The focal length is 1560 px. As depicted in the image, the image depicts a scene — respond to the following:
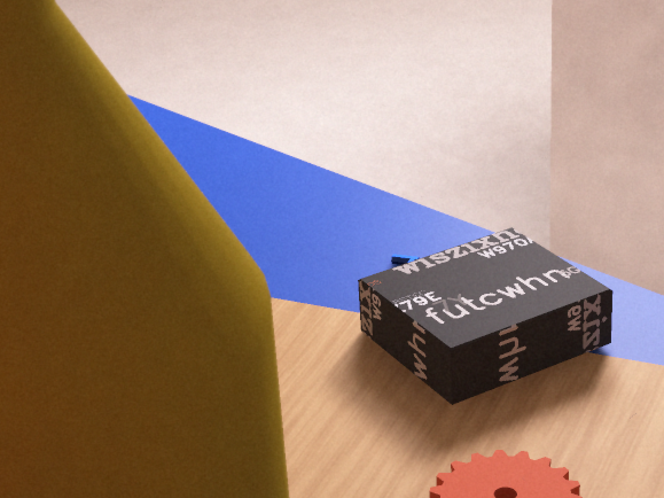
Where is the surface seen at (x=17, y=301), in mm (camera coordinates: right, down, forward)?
(-44, 7, 220)

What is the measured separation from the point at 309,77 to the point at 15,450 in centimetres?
259.2

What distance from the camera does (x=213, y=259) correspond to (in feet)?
0.80

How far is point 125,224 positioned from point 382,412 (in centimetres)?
42.0

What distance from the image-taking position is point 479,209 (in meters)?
2.29

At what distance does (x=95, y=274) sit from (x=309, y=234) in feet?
1.85

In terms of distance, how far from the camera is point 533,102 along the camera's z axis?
2627 mm

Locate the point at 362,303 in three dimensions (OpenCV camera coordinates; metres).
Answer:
(0.014, 0.024, 0.687)

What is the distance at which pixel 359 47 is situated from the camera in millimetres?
2906

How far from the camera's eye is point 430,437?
0.62 m

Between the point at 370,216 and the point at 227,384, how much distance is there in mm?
568

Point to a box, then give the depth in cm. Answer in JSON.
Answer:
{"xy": [484, 313], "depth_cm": 65.1}

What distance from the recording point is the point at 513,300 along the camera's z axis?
25.97 inches

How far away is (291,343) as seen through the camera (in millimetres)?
692

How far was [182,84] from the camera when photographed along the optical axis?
9.179 ft
